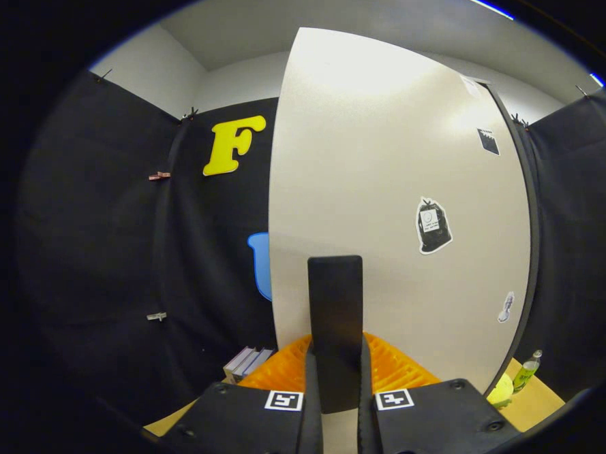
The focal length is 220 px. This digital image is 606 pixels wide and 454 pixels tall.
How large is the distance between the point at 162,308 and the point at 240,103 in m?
1.13

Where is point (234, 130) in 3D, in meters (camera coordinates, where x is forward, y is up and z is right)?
(0.909, 0.507, -0.333)

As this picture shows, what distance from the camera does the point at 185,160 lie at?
943 mm

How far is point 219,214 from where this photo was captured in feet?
2.84

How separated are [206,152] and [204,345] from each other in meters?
0.99

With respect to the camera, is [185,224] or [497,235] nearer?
[497,235]

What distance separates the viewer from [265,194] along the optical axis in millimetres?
830

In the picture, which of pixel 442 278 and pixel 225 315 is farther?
pixel 225 315

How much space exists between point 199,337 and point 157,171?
0.88 metres

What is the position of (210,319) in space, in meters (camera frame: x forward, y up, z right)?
(0.815, -0.433, -0.410)

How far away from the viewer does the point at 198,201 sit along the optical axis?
0.90 meters

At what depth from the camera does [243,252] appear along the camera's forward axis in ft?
2.70

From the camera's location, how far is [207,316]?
81.9cm

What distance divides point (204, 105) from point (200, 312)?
1259 millimetres

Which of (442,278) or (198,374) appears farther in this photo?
(198,374)

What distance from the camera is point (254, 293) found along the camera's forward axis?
79.2 centimetres

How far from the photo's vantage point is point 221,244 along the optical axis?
849 millimetres
